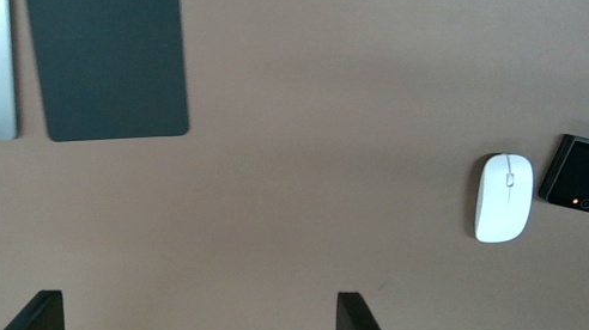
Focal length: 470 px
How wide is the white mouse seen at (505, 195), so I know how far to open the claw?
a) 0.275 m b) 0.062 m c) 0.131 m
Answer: b
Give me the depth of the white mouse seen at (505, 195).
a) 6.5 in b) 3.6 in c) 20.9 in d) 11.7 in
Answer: c
